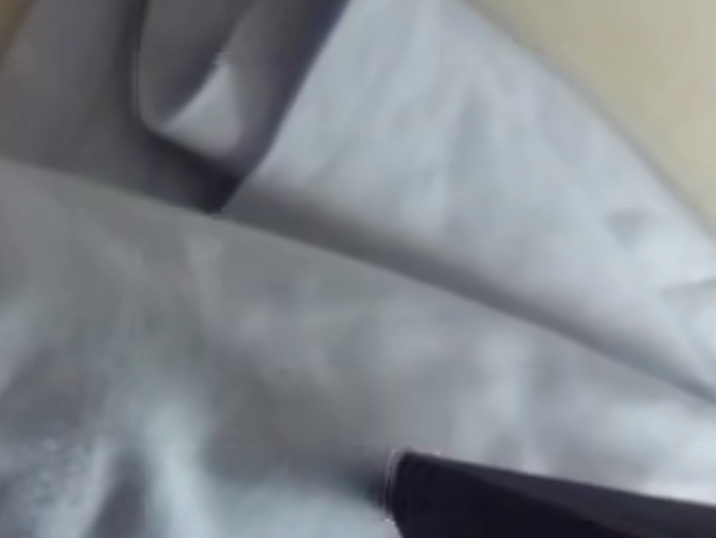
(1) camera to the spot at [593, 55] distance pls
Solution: Around 24.6 centimeters.
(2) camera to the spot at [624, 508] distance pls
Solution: Around 7.5 centimeters.
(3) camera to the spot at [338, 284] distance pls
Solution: Around 13.8 centimeters.
